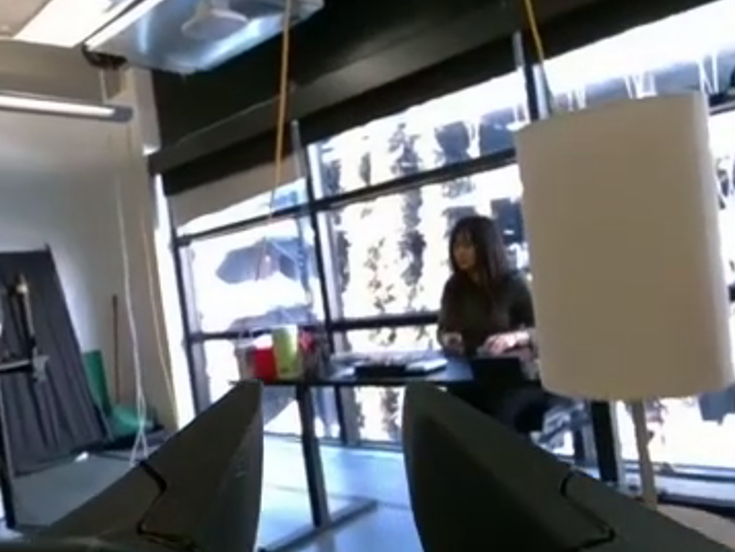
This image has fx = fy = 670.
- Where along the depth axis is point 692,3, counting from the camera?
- 3.17 m
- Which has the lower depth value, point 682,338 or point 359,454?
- point 682,338
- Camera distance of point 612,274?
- 0.59 m
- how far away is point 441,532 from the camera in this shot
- 0.09 m
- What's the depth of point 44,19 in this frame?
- 3.34 m
